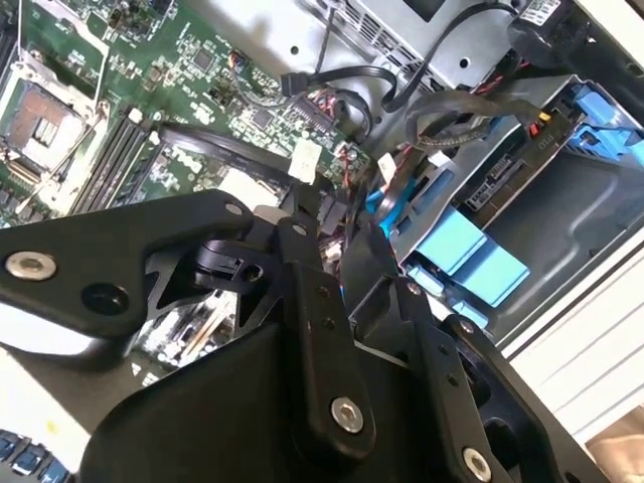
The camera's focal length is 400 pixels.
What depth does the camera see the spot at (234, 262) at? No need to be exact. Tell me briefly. About 105 millimetres.
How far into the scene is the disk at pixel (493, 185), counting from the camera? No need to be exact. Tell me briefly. Around 186 millimetres.
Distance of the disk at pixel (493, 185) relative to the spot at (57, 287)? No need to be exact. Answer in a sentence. It's about 177 millimetres.
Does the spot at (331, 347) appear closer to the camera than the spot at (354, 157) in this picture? Yes.
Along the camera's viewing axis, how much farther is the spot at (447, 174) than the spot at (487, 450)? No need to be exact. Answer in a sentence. It's 147 millimetres farther away.
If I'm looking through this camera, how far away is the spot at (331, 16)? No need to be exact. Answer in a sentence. Its depth is about 274 millimetres.
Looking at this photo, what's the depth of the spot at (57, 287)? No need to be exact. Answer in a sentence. It's 63 millimetres away.
